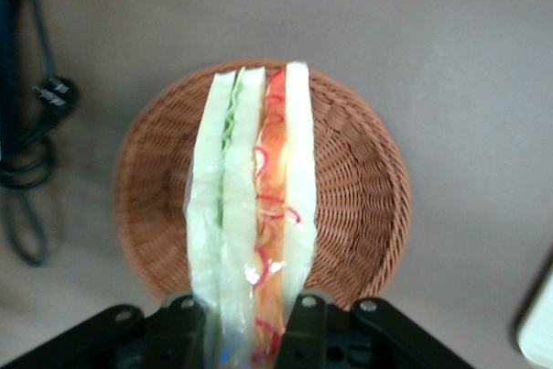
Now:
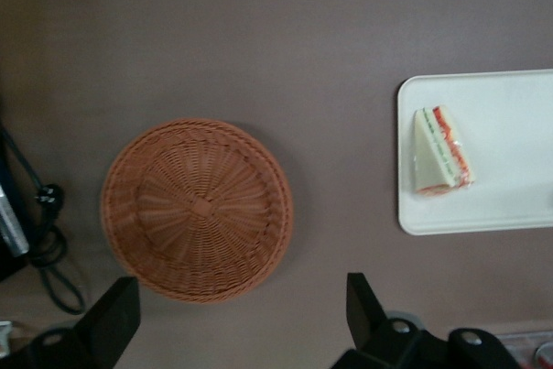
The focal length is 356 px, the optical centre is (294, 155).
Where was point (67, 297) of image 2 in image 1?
[28, 239]
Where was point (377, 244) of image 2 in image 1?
[471, 350]
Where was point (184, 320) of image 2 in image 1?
hidden
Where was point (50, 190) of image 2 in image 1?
[62, 87]
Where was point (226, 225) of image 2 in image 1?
hidden
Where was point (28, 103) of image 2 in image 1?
out of view
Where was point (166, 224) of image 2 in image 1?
hidden
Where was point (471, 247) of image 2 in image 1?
out of view
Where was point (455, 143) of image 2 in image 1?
out of view
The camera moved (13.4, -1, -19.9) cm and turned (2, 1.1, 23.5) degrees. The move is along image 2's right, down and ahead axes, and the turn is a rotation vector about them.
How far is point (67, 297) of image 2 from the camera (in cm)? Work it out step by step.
In image 1: (28, 239)
Lens distortion: small
Without the rotation = (28, 239) rotated by (-2, -1.1, -23.5) degrees = (74, 357)
Disparity in y = 357 - 297 = 60 px
Pixels from centre = 357 - 155 = 202 px
Depth = (focal length * move down - pixels from centre * move ahead) / disparity = (356 * (-1) - 202 * (-19.9)) / 60 = (-356 - (-4019.8)) / 60 = 3663.8 / 60 = 61.1 cm
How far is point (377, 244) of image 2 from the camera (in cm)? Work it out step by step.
In image 1: (471, 350)
Lens distortion: small
Without the rotation = (471, 350) rotated by (-2, -1.1, -23.5) degrees = (531, 277)
Disparity in x = 531 - 377 = 154 px
Pixels from centre = 531 - 294 = 237 px
Depth = (focal length * move right - pixels from centre * move ahead) / disparity = (356 * 13.4 - 237 * (-19.9)) / 154 = (4770.4 - (-4716.3)) / 154 = 9486.7 / 154 = 61.6 cm
